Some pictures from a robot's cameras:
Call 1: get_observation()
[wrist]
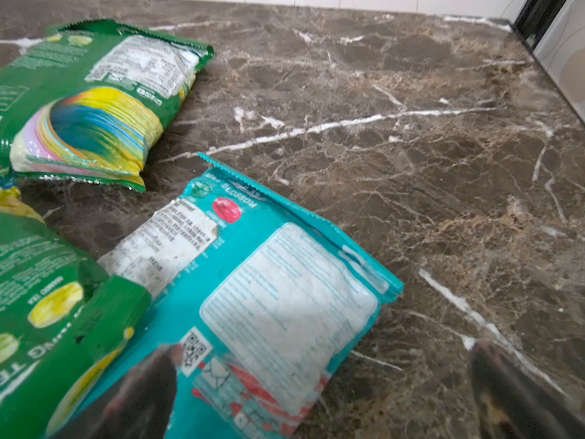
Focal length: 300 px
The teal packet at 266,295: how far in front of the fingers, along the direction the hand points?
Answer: 3.4 centimetres
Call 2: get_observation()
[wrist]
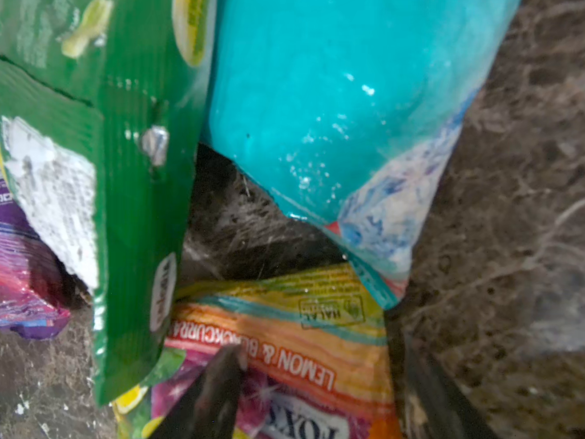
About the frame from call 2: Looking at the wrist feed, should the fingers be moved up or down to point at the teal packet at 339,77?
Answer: Up
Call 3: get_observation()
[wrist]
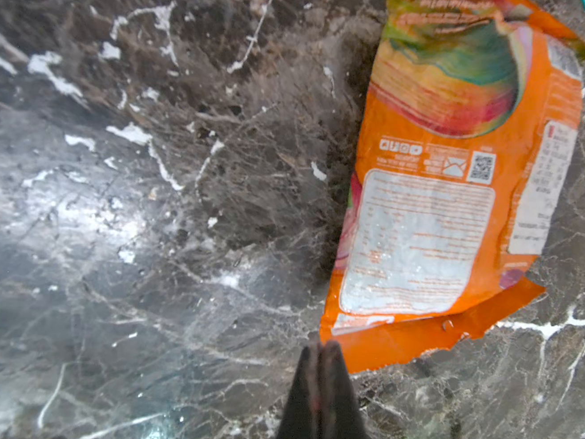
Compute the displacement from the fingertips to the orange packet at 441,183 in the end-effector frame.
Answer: Right: 4.9 centimetres, up: 3.6 centimetres, forward: 4.5 centimetres
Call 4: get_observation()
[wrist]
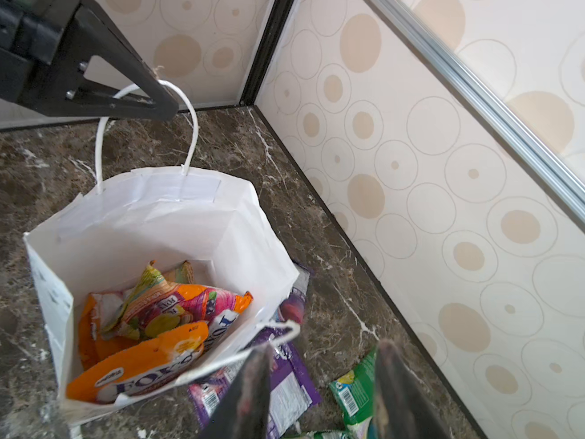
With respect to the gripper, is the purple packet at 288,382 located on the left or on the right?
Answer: Left
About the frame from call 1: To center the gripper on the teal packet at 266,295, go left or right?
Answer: Left
